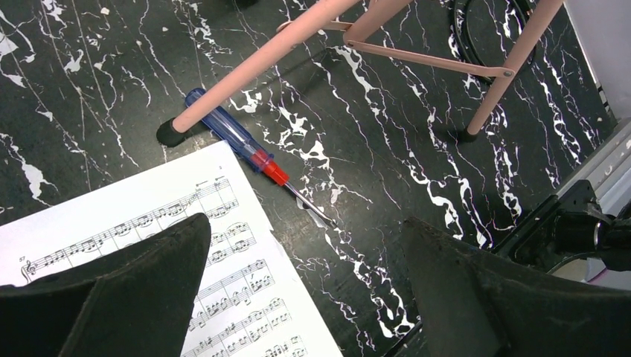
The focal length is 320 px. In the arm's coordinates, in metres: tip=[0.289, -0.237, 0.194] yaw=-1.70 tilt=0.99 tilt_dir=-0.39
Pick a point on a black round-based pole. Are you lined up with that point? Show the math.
Black round-based pole: pixel (170, 137)
Spot straight below the gripper: (240, 209)
Gap right in the image: about -0.065 m
Gap up in the image: about 0.066 m
Image right, in the arm's axes = (cos(yaw), sin(yaw)) = (cos(-1.70), sin(-1.70)) = (-0.129, -0.992)
Image up, in the arm's axes = (-sin(yaw), cos(yaw)) = (0.992, -0.129)
Move = gap right * image right + gap up * image up = -0.065 * (-0.129, -0.992) + 0.066 * (0.992, -0.129) = (0.074, 0.056) m
Target = tip + move = (0.289, -0.237) + (0.074, 0.056) = (0.363, -0.181) m
Length of the move = sqrt(0.074^2 + 0.056^2) = 0.093 m
Lined up (within 0.02 m)? 0.093 >= 0.02, so no
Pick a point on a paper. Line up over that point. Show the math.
Paper: pixel (255, 319)
Spot straight below the gripper: (240, 209)
Gap right in the image: about 0.017 m
Gap up in the image: about -0.108 m
Image right, in the arm's axes = (cos(yaw), sin(yaw)) = (cos(-1.70), sin(-1.70)) = (-0.129, -0.992)
Image up, in the arm's axes = (-sin(yaw), cos(yaw)) = (0.992, -0.129)
Move = gap right * image right + gap up * image up = 0.017 * (-0.129, -0.992) + (-0.108) * (0.992, -0.129) = (-0.109, -0.003) m
Target = tip + move = (0.289, -0.237) + (-0.109, -0.003) = (0.180, -0.240) m
Length of the move = sqrt((-0.109)^2 + (-0.003)^2) = 0.109 m
Lined up before moving (within 0.02 m)? 0.109 >= 0.02, so no
